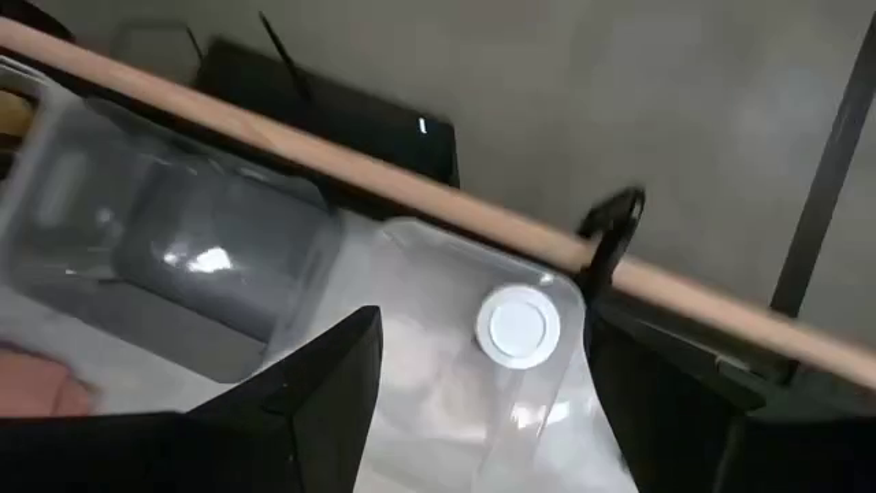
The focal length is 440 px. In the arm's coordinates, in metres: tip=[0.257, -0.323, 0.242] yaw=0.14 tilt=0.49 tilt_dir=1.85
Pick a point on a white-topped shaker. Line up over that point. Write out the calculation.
White-topped shaker: pixel (518, 326)
Going straight down, the gripper lands at: (485, 313)
Gap right in the picture ≈ 0.017 m
Gap up in the picture ≈ -0.006 m
Picture right, in the arm's axes = (cos(yaw), sin(yaw)) = (cos(0.14), sin(0.14)) = (0.990, 0.140)
Picture up, in the arm's axes = (-sin(yaw), cos(yaw)) = (-0.140, 0.990)
Move = gap right × picture right + gap up × picture up = 0.017 × (0.990, 0.140) + (-0.006) × (-0.140, 0.990) = (0.018, -0.004) m
Goal = tip + move = (0.257, -0.323) + (0.018, -0.004) = (0.275, -0.327) m
Length of the move = √(0.018² + (-0.004)²) = 0.018 m
Lined up to begin with (within 0.02 m)? 0.018 < 0.02, so yes
